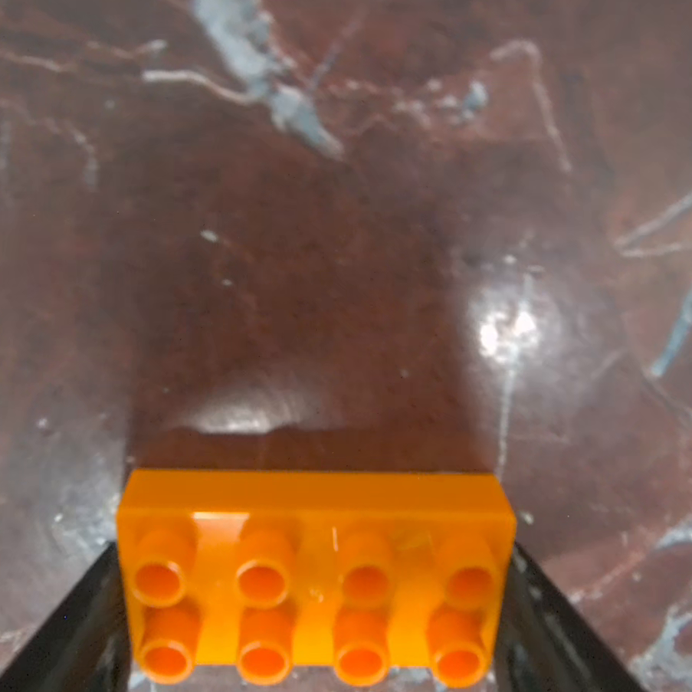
breadth of the oblong orange brick (cm): 3.2
object length the oblong orange brick (cm): 6.2
